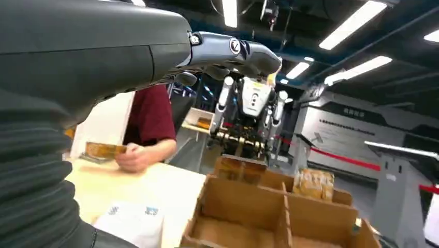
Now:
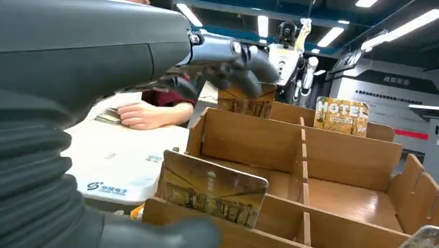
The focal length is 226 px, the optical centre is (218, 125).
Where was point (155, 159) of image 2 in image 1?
[153, 212]
